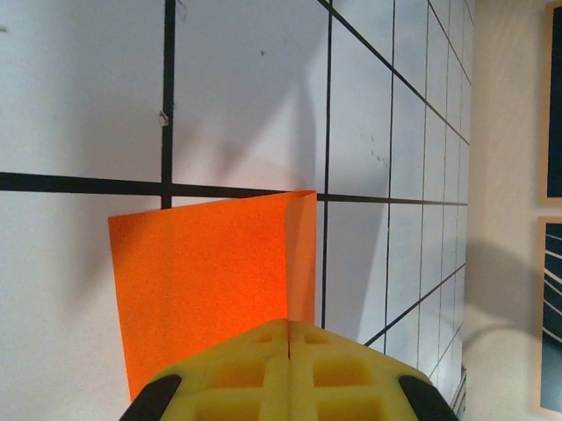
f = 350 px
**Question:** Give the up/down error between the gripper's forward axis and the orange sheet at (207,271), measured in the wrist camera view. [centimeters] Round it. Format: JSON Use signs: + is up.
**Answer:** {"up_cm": 1}

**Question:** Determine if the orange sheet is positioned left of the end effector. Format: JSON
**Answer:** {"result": true}

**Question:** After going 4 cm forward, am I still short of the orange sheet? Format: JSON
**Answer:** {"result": false}

